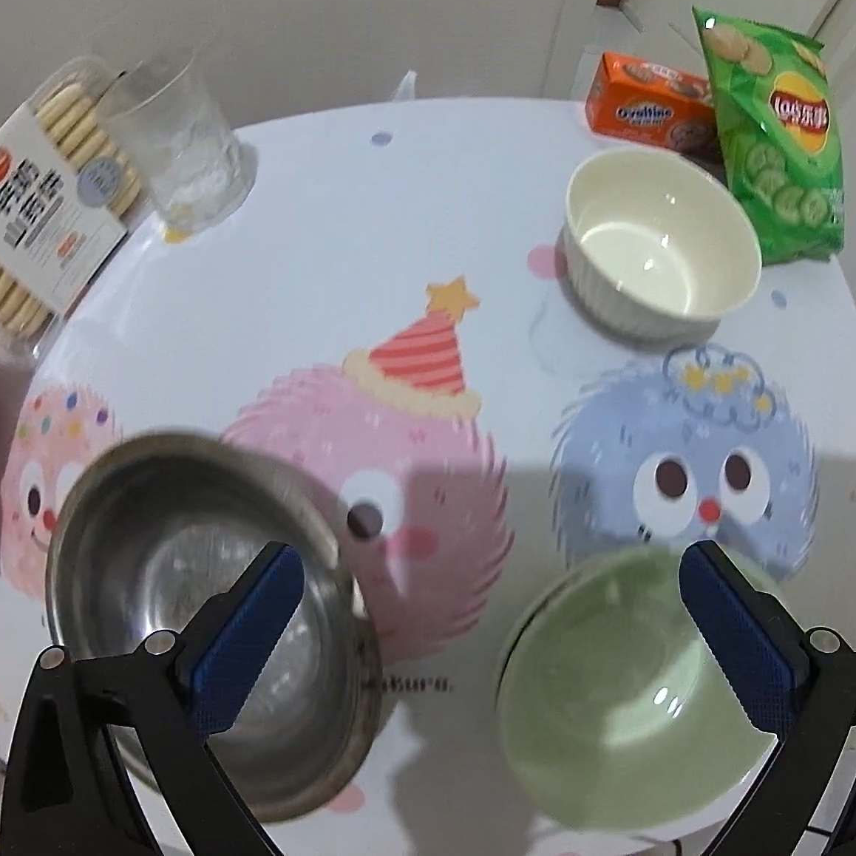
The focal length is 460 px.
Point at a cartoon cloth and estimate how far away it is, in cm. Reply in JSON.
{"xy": [398, 463], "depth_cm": 22.8}
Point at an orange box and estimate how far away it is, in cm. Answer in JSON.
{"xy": [639, 100], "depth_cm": 26.3}
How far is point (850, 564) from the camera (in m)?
0.234
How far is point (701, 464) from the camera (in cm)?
24.2
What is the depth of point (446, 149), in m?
0.286
